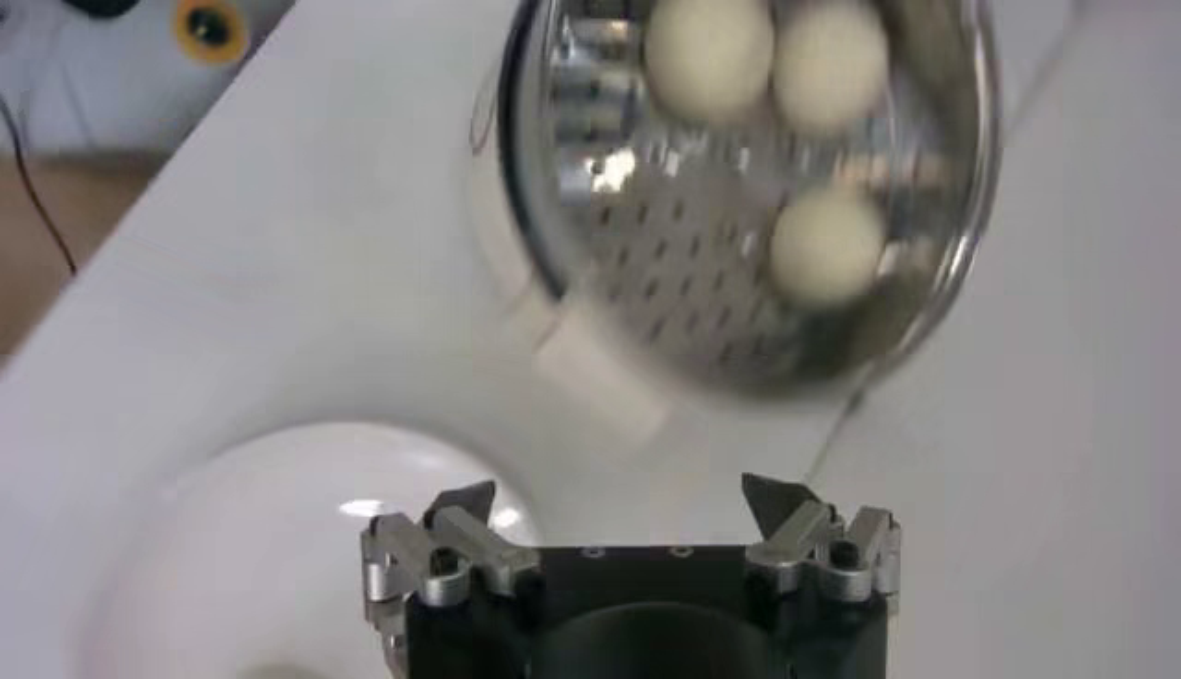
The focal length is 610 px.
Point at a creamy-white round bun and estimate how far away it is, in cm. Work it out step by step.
Pixel: (711, 35)
Edge pixels: (646, 61), (770, 61)
Span in the image = 770 − 646 = 124 px
Actual span ≈ 7.1 cm
Distance from the camera = focal length × actual span / span in the image = 610 × 7.1 / 124 = 34.9 cm
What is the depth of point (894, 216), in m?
0.400
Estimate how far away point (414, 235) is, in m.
0.450
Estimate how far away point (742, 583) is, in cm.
15.1
